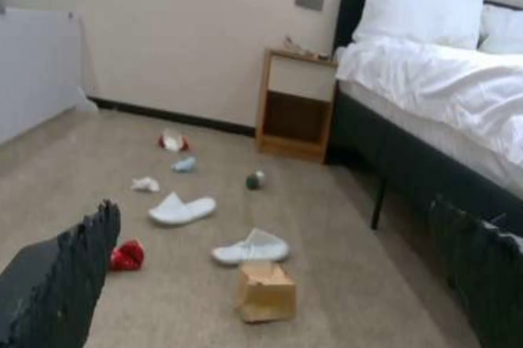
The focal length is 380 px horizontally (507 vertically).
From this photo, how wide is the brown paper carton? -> Approximately 5.5 inches.
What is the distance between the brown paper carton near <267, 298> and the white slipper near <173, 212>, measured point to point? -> Approximately 19.4 inches.
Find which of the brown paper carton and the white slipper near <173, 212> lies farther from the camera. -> The white slipper.
